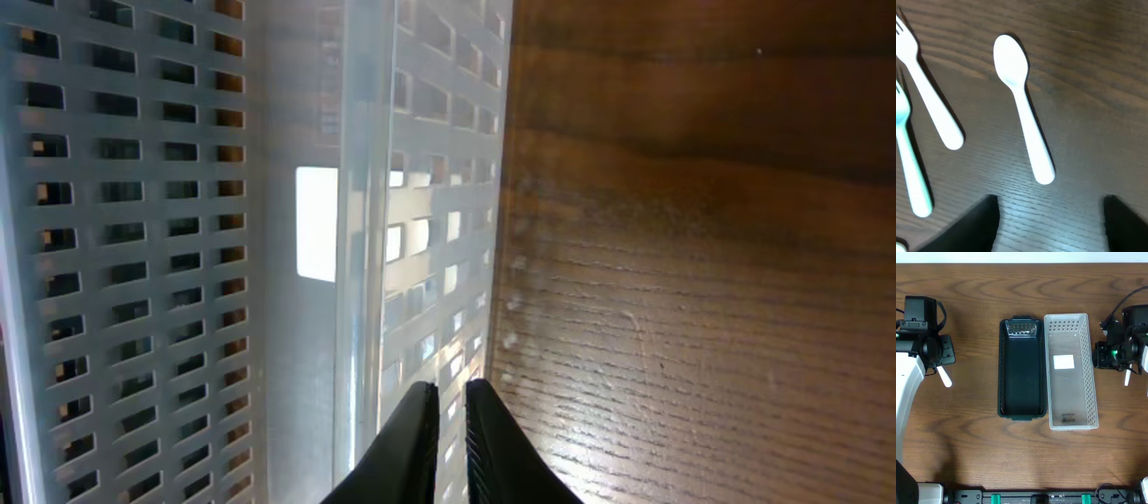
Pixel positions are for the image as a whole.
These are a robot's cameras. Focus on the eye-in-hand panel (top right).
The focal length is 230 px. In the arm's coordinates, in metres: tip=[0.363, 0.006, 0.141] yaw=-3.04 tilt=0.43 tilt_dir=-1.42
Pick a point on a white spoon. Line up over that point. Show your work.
White spoon: pixel (1022, 105)
Spot straight below the gripper: (1050, 153)
Gap right in the image ≈ -0.030 m
Gap up in the image ≈ 0.051 m
Image right, in the arm's axes = (cos(yaw), sin(yaw)) = (cos(-3.04), sin(-3.04)) = (-0.995, -0.101)
Image up, in the arm's axes = (-sin(yaw), cos(yaw)) = (0.101, -0.995)
Move = gap right × image right + gap up × image up = -0.030 × (-0.995, -0.101) + 0.051 × (0.101, -0.995) = (0.035, -0.048) m
Goal = tip + move = (0.363, 0.006) + (0.035, -0.048) = (0.398, -0.042) m
Length of the move = √(0.035² + (-0.048)²) = 0.059 m
Lined up already (within 0.02 m)? 0.059 ≥ 0.02, so no
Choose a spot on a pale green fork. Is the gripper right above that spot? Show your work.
Pale green fork: pixel (903, 146)
Spot straight below the gripper: (1050, 153)
Gap right in the image ≈ -0.159 m
Gap up in the image ≈ 0.005 m
Image right, in the arm's axes = (cos(yaw), sin(yaw)) = (cos(-3.04), sin(-3.04)) = (-0.995, -0.101)
Image up, in the arm's axes = (-sin(yaw), cos(yaw)) = (0.101, -0.995)
Move = gap right × image right + gap up × image up = -0.159 × (-0.995, -0.101) + 0.005 × (0.101, -0.995) = (0.159, 0.011) m
Goal = tip + move = (0.363, 0.006) + (0.159, 0.011) = (0.522, 0.017) m
Length of the move = √(0.159² + 0.011²) = 0.159 m
Lined up (within 0.02 m)? 0.159 ≥ 0.02, so no
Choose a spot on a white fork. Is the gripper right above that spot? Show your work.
White fork: pixel (921, 83)
Spot straight below the gripper: (1050, 153)
Gap right in the image ≈ -0.138 m
Gap up in the image ≈ 0.073 m
Image right, in the arm's axes = (cos(yaw), sin(yaw)) = (cos(-3.04), sin(-3.04)) = (-0.995, -0.101)
Image up, in the arm's axes = (-sin(yaw), cos(yaw)) = (0.101, -0.995)
Move = gap right × image right + gap up × image up = -0.138 × (-0.995, -0.101) + 0.073 × (0.101, -0.995) = (0.145, -0.059) m
Goal = tip + move = (0.363, 0.006) + (0.145, -0.059) = (0.508, -0.053) m
Length of the move = √(0.145² + (-0.059)²) = 0.157 m
Lined up (within 0.02 m)? 0.157 ≥ 0.02, so no
